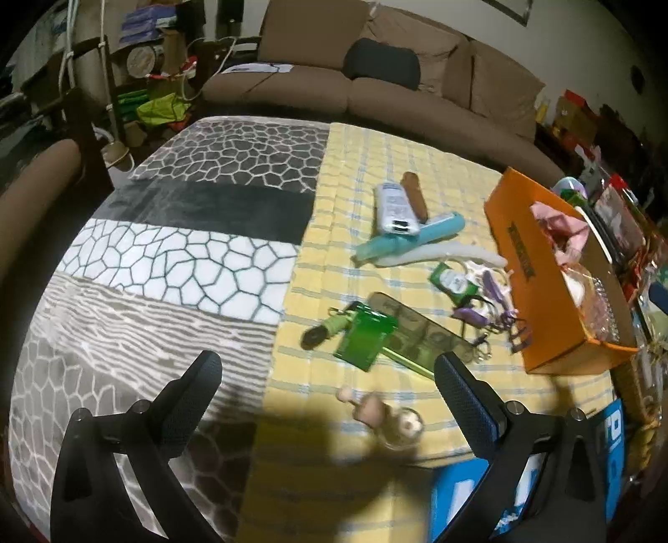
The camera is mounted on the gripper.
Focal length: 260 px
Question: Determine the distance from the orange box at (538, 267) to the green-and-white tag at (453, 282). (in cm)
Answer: 11.3 cm

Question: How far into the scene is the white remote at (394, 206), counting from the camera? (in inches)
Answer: 10.5 in

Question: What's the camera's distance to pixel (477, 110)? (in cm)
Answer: 105.4 cm

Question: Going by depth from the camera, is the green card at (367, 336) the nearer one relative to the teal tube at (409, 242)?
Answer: yes

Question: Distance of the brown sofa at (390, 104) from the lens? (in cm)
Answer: 80.2 cm

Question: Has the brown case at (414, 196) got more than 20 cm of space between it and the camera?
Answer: yes

